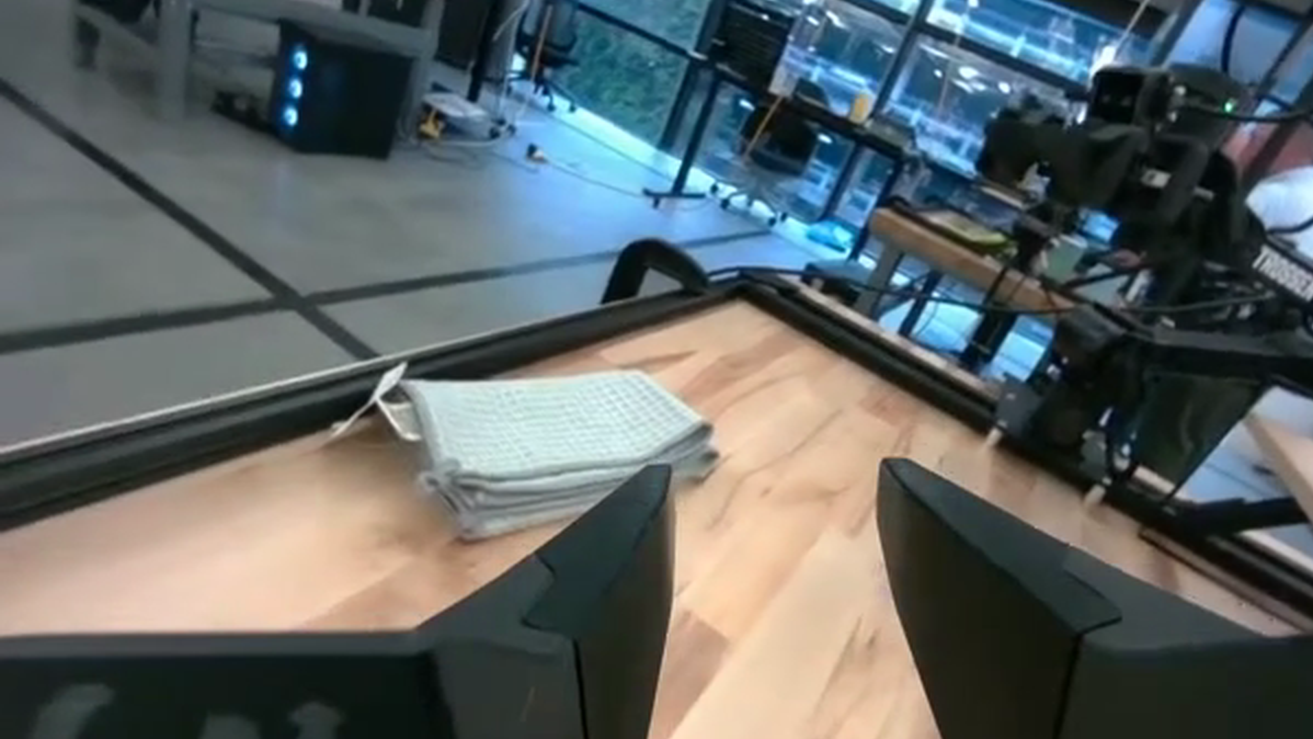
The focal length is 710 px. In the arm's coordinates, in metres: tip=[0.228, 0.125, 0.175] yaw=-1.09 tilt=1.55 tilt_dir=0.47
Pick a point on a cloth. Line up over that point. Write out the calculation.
Cloth: pixel (538, 441)
Spot straight below the gripper: below the image
Offset right in the image ≈ -0.051 m
Offset up in the image ≈ 0.251 m
Image right, in the arm's axes = (cos(yaw), sin(yaw)) = (cos(-1.09), sin(-1.09)) = (0.462, -0.887)
Image up, in the arm's axes = (-sin(yaw), cos(yaw)) = (0.887, 0.462)
Move = offset right × image right + offset up × image up = -0.051 × (0.462, -0.887) + 0.251 × (0.887, 0.462) = (0.199, 0.161) m
New position = tip + move = (0.228, 0.125) + (0.199, 0.161) = (0.427, 0.286) m
Distance to move = √(0.199² + 0.161²) = 0.256 m
Lined up already (within 0.02 m)? 0.256 ≥ 0.02, so no
